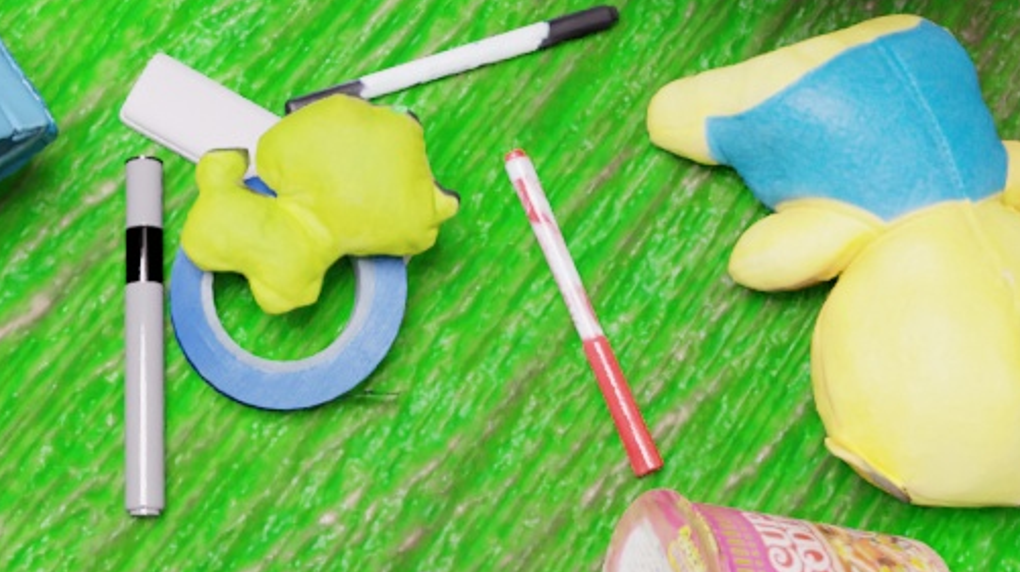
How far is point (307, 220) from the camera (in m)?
0.687
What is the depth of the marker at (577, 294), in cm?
75.4
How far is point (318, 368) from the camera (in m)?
0.718
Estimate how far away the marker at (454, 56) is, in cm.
77.5
